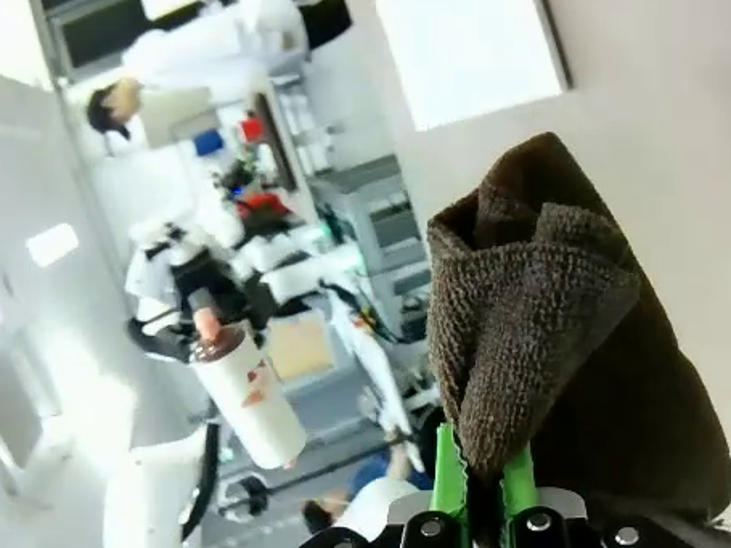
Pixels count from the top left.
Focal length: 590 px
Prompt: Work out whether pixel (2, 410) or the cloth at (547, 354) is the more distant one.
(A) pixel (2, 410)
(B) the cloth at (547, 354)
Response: A

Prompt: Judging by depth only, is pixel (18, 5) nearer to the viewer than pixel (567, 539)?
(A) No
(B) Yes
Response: A

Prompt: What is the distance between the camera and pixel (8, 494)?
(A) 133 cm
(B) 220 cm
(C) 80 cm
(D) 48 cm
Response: B

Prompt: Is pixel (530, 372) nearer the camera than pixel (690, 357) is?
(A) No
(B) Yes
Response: B

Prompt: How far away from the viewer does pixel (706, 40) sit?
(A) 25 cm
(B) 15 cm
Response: A

